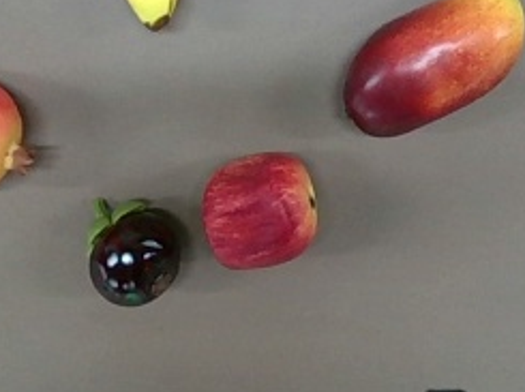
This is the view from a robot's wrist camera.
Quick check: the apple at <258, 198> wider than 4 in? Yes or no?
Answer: no
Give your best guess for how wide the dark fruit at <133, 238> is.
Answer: about 2.2 in
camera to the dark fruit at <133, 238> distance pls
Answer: about 20.4 in
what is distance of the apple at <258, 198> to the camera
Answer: about 19.5 in
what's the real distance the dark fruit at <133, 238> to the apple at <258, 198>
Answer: about 3.4 in
